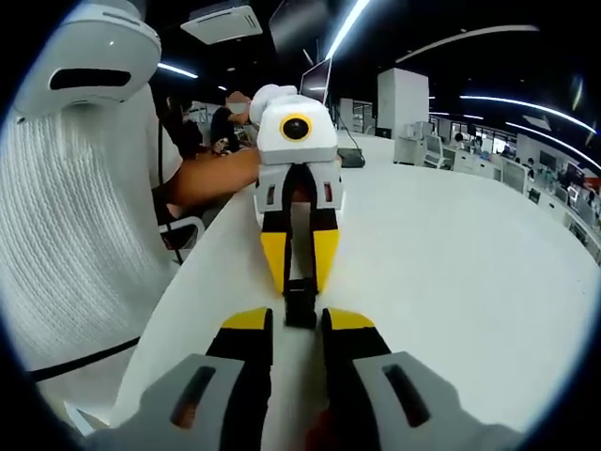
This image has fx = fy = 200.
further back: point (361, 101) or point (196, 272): point (361, 101)
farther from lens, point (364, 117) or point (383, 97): point (364, 117)
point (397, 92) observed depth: 11.2 feet
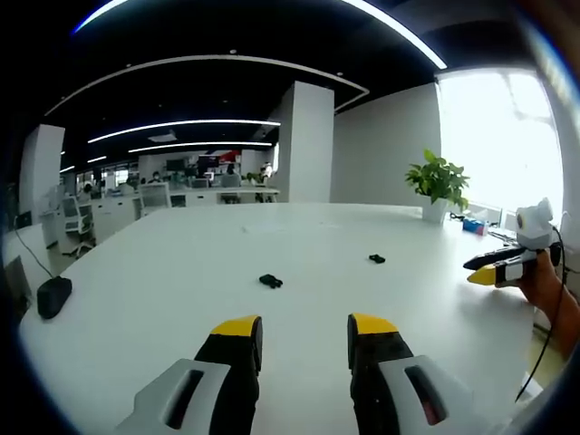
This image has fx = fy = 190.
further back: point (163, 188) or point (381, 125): point (381, 125)
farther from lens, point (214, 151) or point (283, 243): point (214, 151)
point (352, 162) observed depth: 10.5 feet
